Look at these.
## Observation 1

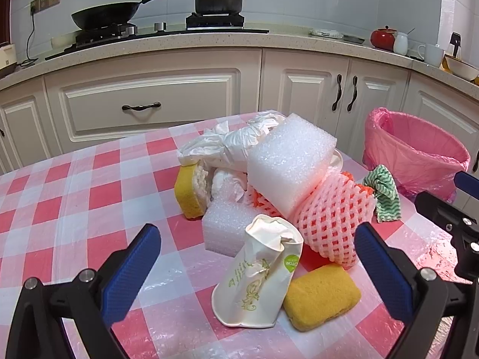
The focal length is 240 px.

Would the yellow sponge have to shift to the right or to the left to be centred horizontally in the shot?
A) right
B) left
B) left
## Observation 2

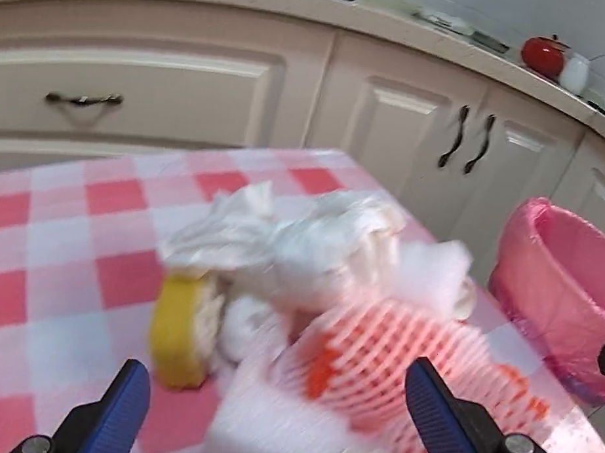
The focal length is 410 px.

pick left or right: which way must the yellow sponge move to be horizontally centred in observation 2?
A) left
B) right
B) right
